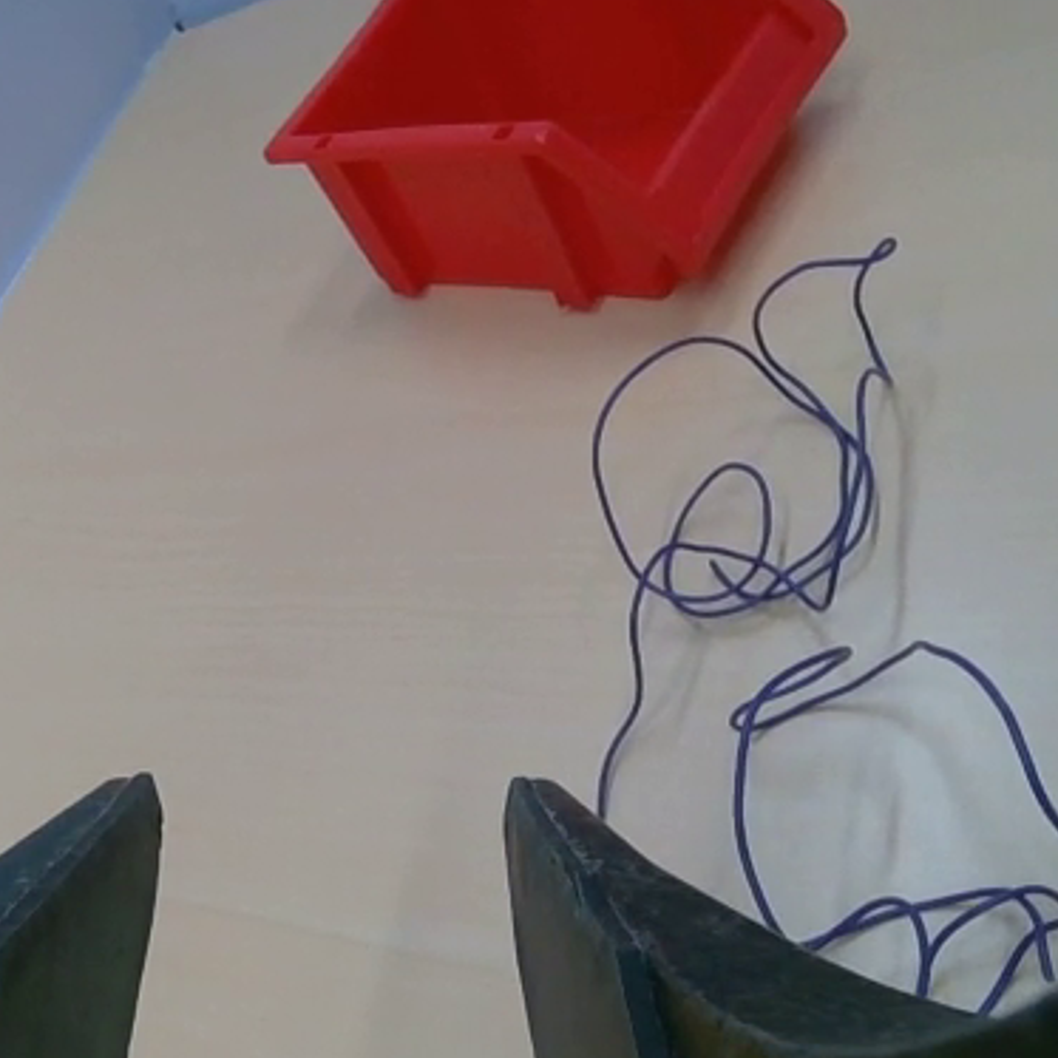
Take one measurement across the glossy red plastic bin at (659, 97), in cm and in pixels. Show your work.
Actual size ~ 19.2 cm
Opposite edges: (273, 141), (775, 141)
Apparent size = 775 - 273 = 502 px
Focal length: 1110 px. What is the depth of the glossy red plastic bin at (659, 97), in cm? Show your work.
Depth = focal length * actual size / apparent size = 1110 * 19.2 / 502 = 42.5 cm
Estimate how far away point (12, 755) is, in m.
0.447
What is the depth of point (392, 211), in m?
0.442
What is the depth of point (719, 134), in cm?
37.9
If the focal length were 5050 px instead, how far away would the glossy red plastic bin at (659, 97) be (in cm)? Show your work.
Depth = focal length * actual size / apparent size = 5050 * 19.2 / 502 = 193.1 cm
